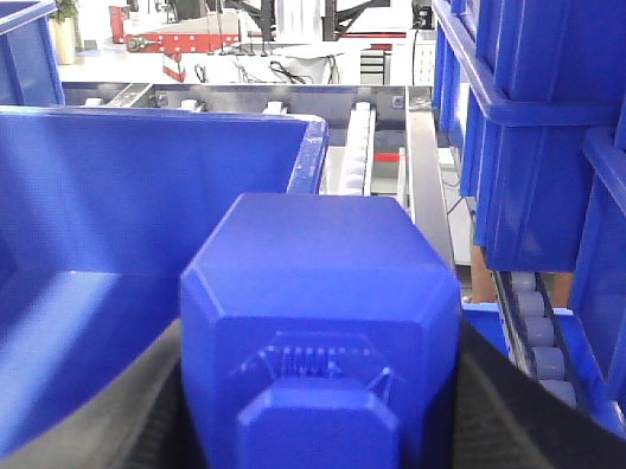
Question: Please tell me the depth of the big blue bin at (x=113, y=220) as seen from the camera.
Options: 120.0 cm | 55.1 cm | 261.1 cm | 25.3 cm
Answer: 55.1 cm

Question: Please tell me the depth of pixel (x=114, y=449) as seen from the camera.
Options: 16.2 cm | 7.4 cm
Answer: 7.4 cm

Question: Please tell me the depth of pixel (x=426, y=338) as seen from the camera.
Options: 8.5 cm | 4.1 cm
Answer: 8.5 cm

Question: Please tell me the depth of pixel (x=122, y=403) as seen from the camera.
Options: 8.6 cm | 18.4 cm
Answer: 8.6 cm

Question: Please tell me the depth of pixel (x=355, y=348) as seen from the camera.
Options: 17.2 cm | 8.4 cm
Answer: 8.4 cm

